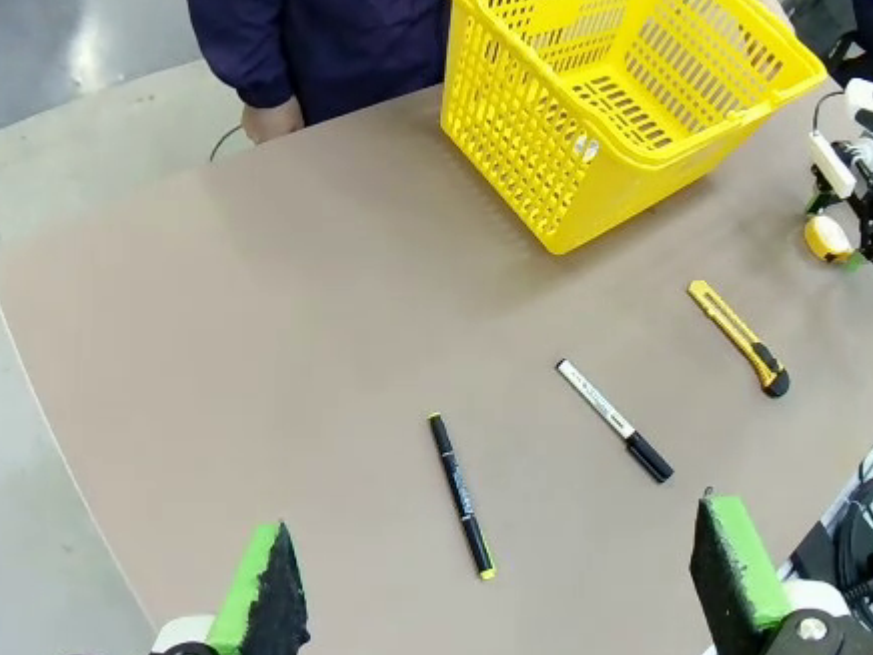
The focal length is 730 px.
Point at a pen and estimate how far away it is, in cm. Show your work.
Position in the image: (635, 441)
Edge pixels: (560, 360), (666, 477)
Apparent size = √((666 − 560)² + (477 − 360)²) = 158 px
Actual size ≈ 13.7 cm
Distance from the camera = focal length × actual size / apparent size = 730 × 13.7 / 158 = 63.3 cm
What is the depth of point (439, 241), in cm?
65.6
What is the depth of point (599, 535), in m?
0.55
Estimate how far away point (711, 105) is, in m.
0.77
